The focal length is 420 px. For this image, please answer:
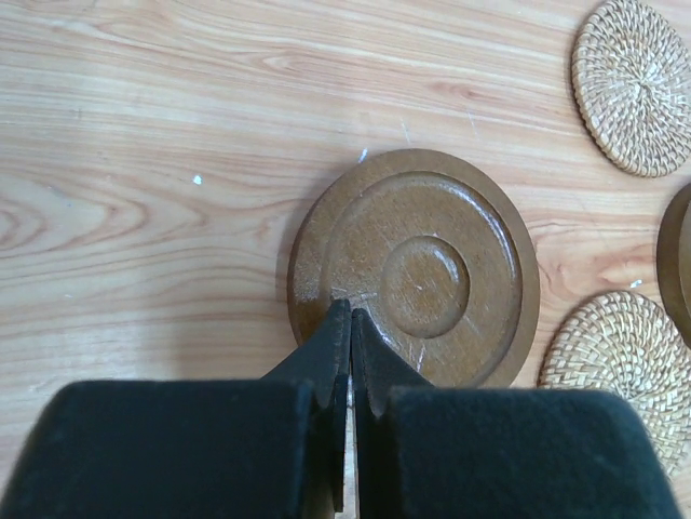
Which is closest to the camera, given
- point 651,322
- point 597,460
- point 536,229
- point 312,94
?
point 597,460

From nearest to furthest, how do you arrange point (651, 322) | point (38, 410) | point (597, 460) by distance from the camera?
point (597, 460) < point (38, 410) < point (651, 322)

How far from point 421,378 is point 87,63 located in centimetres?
14.3

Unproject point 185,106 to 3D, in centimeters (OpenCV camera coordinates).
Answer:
(-5.8, -5.5, 14.6)

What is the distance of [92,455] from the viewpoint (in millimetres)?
31

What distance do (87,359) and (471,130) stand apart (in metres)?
0.17

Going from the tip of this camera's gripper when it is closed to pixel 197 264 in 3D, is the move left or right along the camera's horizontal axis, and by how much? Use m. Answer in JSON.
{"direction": "left", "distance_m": 0.052}

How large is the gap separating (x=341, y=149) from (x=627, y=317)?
0.548 ft

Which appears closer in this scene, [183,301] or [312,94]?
[183,301]

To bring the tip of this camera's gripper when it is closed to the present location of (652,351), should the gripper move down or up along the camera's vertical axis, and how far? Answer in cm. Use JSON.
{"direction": "down", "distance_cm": 2.8}

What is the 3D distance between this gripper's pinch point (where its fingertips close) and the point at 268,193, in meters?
0.05

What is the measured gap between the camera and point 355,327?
121mm

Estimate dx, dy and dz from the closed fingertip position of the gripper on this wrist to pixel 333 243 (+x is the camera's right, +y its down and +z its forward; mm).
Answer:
(-6, -25, 2)

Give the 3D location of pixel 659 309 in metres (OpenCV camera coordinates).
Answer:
(0.163, 0.025, 0.221)

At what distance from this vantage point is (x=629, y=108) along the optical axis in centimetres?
22.8

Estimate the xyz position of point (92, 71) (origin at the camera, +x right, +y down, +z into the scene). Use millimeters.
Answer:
(-85, -63, 137)

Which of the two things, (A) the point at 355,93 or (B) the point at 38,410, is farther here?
(A) the point at 355,93

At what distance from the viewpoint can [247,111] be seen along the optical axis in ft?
0.51

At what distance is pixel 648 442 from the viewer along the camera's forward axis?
0.107 ft

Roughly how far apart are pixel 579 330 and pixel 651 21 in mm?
190

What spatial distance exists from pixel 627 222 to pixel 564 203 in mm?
47

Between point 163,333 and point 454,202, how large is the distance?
117mm

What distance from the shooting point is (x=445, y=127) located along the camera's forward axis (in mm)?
185

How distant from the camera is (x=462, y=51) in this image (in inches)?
7.55

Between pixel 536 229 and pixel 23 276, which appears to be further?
pixel 536 229

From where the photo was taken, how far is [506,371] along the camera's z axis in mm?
167

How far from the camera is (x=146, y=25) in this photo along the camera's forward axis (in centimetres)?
14.4
